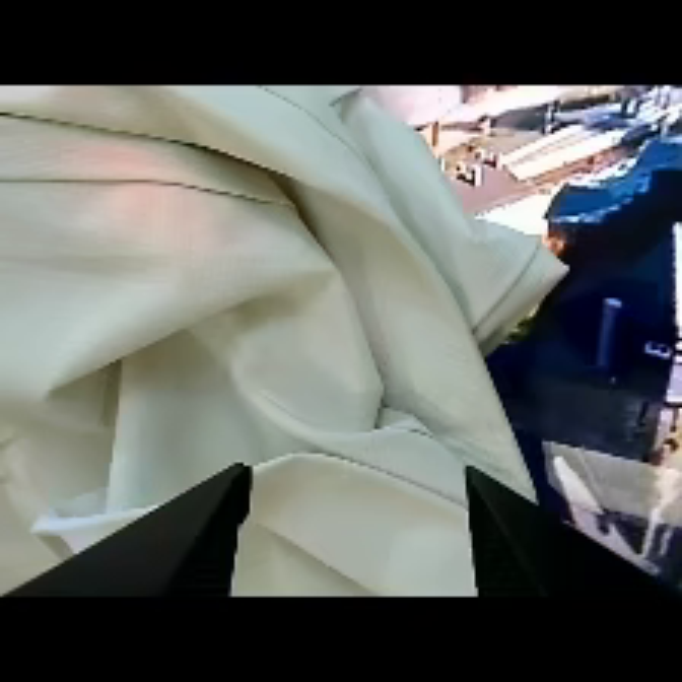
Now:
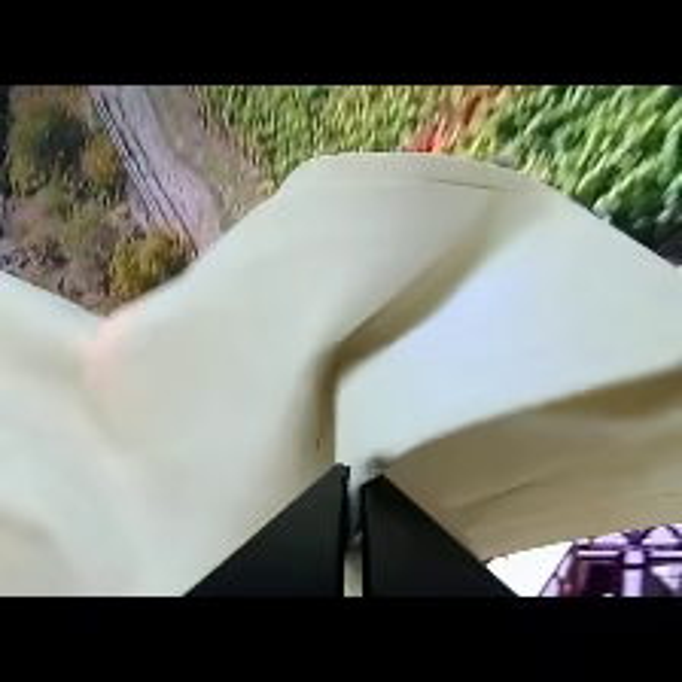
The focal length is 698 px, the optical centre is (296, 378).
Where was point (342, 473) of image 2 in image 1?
on the gripper
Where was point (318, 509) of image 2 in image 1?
on the gripper
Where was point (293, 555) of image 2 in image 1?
on the gripper
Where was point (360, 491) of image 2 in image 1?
on the gripper
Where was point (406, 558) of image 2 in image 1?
on the gripper
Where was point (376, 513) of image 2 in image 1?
on the gripper
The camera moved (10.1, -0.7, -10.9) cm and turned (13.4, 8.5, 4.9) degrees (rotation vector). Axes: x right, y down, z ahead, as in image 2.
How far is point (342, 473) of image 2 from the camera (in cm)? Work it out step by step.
Match in image 1: it moves with the camera, so can't triangulate
Depth ~ 15.7 cm
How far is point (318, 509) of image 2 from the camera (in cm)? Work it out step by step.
Match in image 1: it moves with the camera, so can't triangulate
Depth ~ 13.6 cm
